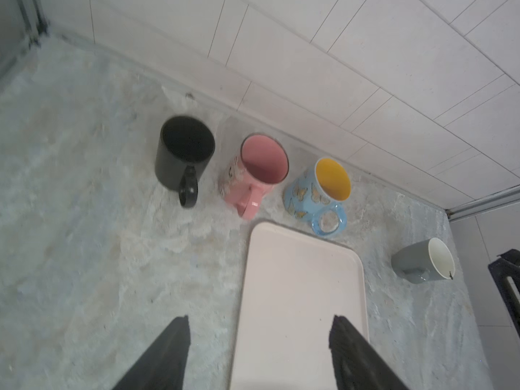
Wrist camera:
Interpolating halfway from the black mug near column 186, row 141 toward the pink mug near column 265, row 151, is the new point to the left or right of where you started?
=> right
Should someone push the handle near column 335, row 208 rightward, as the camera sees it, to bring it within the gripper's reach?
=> no
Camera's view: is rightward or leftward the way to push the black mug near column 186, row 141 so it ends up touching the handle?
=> rightward
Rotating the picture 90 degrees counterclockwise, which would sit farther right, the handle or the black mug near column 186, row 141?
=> the handle
